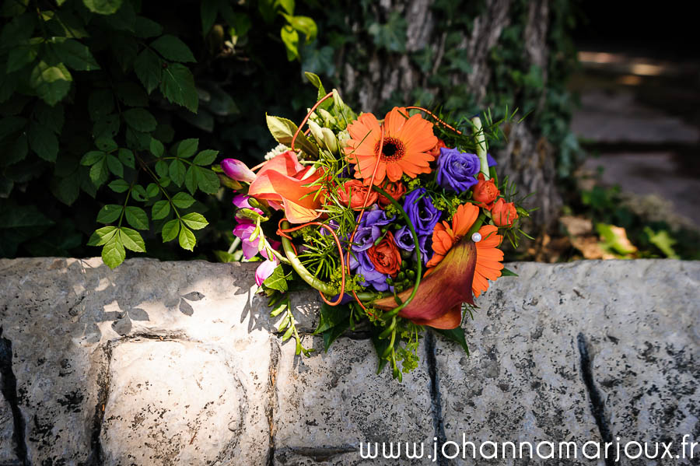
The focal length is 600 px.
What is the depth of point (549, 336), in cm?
56.5
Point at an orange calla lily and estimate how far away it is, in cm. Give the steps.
Pixel: (441, 290)
Endpoints: (411, 320), (475, 256)
Span in the image = √((475 - 411)² + (320 - 256)²) = 91 px
Real span ≈ 7.9 cm
Depth = focal length × real span / span in the image = 600 × 7.9 / 91 = 52.1 cm
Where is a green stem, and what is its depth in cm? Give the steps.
Pixel: (481, 146)
Endpoints: (476, 117), (487, 179)
Span in the image = √((487 - 476)² + (179 - 117)²) = 63 px
Real span ≈ 6.0 cm
Depth = focal length × real span / span in the image = 600 × 6.0 / 63 = 57.1 cm
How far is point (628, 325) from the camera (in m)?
0.565
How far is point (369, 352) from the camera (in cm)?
56.0
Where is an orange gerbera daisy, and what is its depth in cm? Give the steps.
Pixel: (394, 146)
Endpoints: (345, 152), (437, 140)
Span in the image = √((437 - 345)² + (152 - 140)²) = 93 px
Real span ≈ 8.3 cm
Depth = focal length × real span / span in the image = 600 × 8.3 / 93 = 53.5 cm
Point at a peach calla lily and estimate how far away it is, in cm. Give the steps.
Pixel: (288, 187)
Endpoints: (264, 166), (320, 214)
Span in the image = √((320 - 264)² + (214 - 166)²) = 74 px
Real span ≈ 6.7 cm
Depth = focal length × real span / span in the image = 600 × 6.7 / 74 = 54.3 cm
